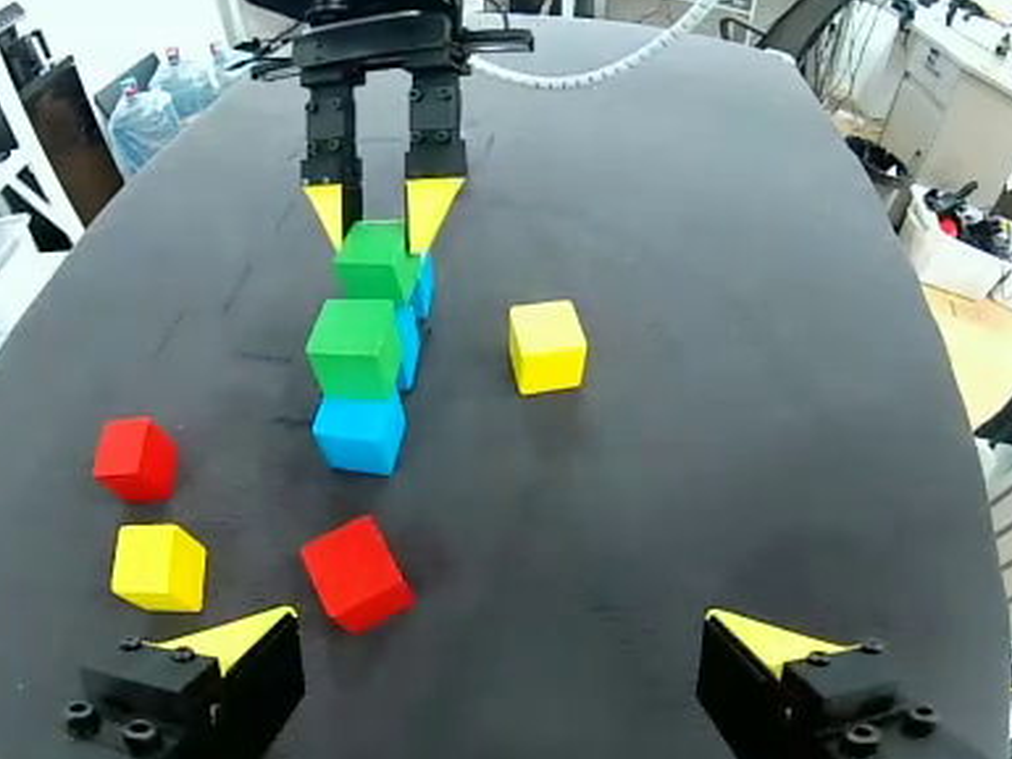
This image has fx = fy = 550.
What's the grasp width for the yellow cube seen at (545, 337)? Just about 35 mm.
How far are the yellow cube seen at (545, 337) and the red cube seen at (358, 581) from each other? About 132 mm apart.
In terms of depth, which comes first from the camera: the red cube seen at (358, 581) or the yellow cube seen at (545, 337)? That would be the red cube.
